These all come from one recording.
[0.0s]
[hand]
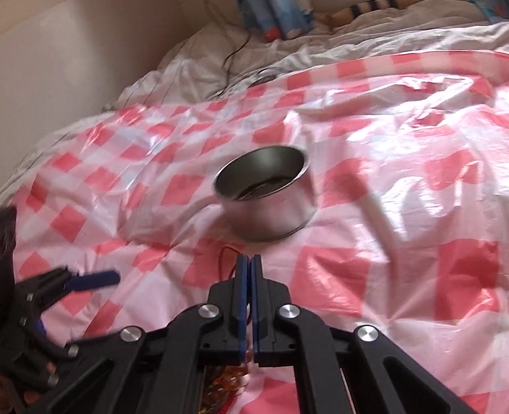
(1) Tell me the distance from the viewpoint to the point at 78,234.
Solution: Looks like 0.342 meters.
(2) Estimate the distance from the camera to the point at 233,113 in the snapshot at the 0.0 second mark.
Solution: The point at 233,113 in the snapshot at the 0.0 second mark sits about 0.512 meters away.
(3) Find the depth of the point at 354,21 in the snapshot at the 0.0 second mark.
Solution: I'd estimate 0.587 meters.
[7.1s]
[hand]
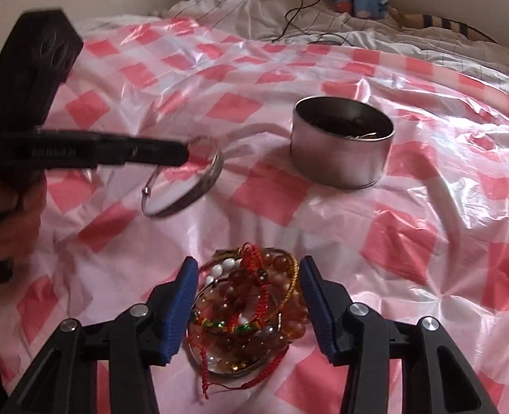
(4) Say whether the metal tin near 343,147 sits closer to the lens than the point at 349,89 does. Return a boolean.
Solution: true
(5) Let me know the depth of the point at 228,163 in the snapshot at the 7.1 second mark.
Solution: I'd estimate 0.241 meters.
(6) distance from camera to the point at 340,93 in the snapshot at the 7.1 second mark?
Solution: Roughly 0.296 meters.
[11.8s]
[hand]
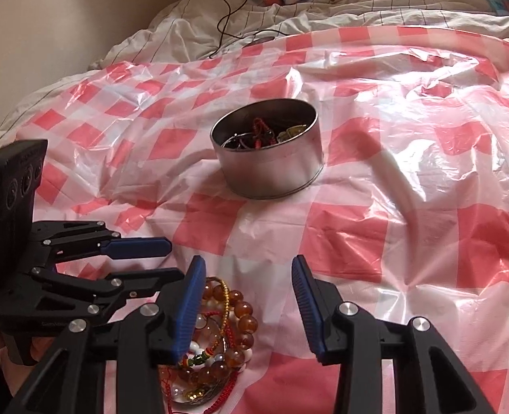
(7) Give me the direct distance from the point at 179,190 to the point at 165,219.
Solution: ~0.038 meters
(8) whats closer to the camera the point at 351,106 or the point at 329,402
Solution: That would be the point at 329,402.
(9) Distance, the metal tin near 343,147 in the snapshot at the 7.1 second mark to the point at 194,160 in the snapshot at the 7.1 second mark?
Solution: ~0.166 meters
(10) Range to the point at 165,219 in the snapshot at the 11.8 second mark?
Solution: That's 0.229 meters.
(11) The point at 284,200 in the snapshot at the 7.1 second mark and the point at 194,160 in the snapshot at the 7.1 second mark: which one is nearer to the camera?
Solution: That's the point at 284,200 in the snapshot at the 7.1 second mark.
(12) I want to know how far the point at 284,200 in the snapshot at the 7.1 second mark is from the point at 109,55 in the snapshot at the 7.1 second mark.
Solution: 0.405 meters or so.
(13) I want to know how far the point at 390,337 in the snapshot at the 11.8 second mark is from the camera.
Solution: It's 0.069 meters away.
